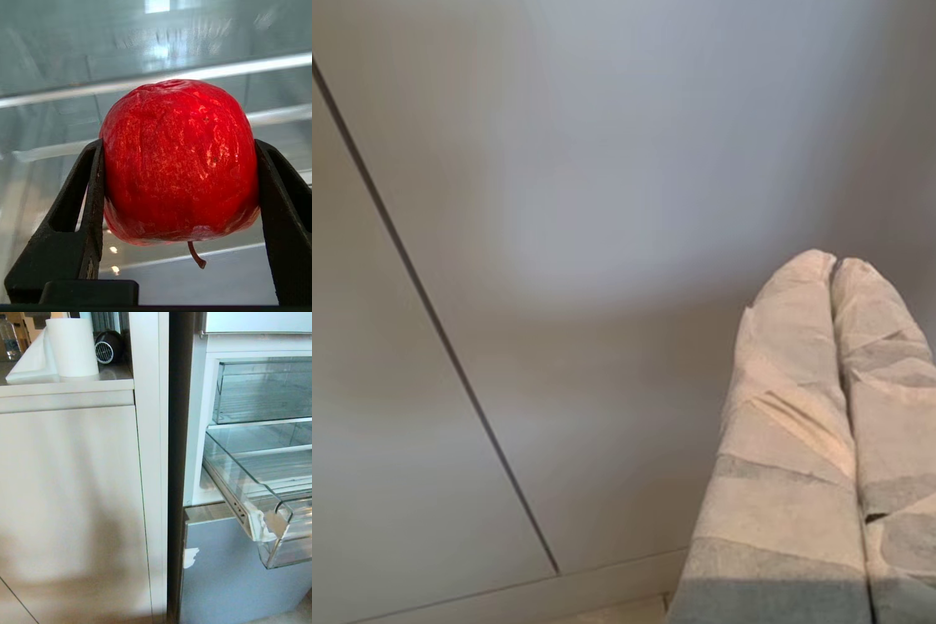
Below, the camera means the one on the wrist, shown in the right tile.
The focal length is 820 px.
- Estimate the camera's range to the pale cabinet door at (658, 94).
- 18.2 inches
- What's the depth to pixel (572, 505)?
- 30.7 inches
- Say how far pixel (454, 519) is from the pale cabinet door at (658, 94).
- 18.0 inches
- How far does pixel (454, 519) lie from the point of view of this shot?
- 29.8 inches
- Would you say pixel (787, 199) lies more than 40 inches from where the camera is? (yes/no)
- No
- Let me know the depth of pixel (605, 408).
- 26.5 inches
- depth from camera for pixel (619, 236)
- 21.1 inches
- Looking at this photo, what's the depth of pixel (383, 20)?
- 16.2 inches
